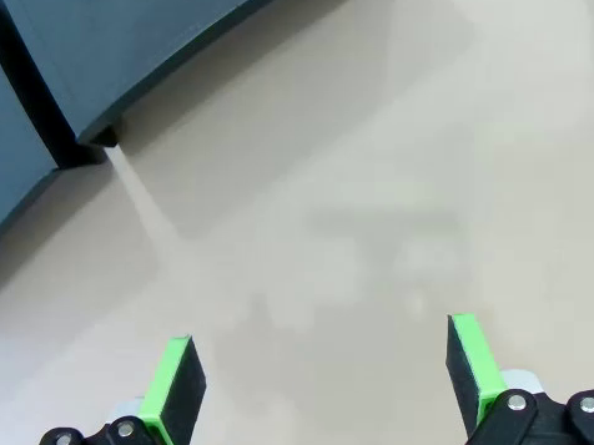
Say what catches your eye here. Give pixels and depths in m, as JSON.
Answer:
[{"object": "stand", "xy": [165, 4], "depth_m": 0.203}]

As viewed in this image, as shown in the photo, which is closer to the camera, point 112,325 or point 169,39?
point 169,39

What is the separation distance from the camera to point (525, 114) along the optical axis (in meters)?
0.230

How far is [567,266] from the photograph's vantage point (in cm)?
22.0

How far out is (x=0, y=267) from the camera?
0.295 meters

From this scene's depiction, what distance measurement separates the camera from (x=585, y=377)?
0.212 meters

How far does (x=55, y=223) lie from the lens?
0.938ft

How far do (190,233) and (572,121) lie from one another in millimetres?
235

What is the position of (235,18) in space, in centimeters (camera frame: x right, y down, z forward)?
(-3.1, -10.0, 20.6)

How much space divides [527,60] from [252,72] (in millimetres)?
166

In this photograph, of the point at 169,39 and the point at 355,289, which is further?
the point at 355,289

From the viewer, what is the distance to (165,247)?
267 mm

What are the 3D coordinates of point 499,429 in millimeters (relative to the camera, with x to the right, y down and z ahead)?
(44, 46, 85)

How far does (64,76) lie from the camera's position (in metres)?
0.210

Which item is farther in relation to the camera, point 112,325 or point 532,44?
point 112,325

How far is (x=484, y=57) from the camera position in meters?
0.237

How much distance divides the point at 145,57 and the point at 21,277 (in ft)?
0.642

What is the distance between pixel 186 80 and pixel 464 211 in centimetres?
18.6
